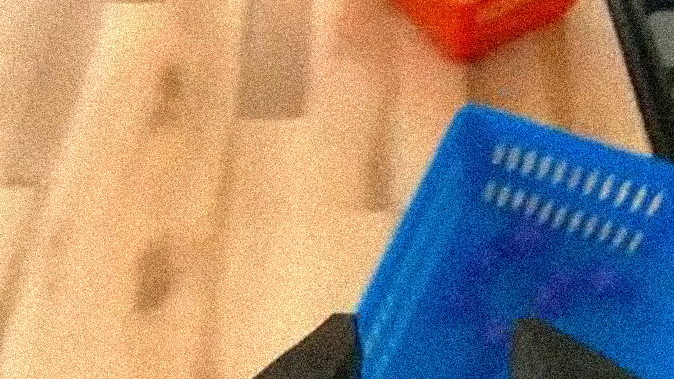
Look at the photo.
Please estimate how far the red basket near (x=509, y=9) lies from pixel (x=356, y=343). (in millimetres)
313 millimetres.
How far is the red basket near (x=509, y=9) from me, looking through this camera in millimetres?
364 millimetres.
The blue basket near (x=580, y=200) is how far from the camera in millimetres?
292 millimetres.
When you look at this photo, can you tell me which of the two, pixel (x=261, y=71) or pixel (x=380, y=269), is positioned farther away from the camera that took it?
Pixel (x=261, y=71).
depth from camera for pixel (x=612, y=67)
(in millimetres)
376 millimetres.
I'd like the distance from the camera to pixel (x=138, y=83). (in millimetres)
396 millimetres.
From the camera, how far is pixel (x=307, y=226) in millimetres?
327 millimetres.
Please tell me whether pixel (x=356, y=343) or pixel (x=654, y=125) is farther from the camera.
Pixel (x=654, y=125).
